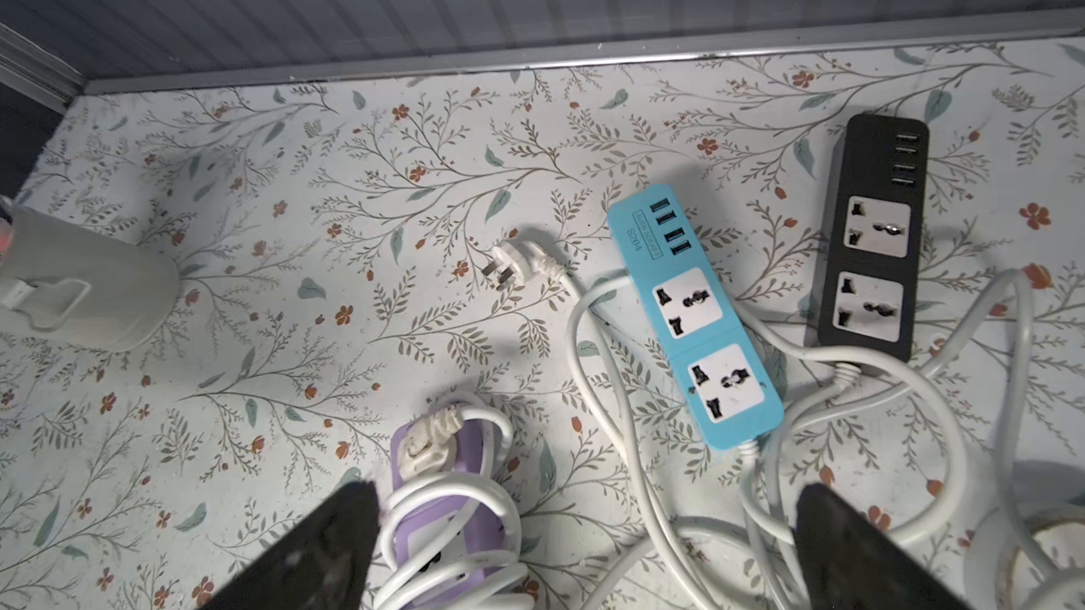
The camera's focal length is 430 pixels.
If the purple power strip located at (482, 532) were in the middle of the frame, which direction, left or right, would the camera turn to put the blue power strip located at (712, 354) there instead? Right.
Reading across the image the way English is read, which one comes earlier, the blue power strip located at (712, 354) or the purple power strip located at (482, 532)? The purple power strip.
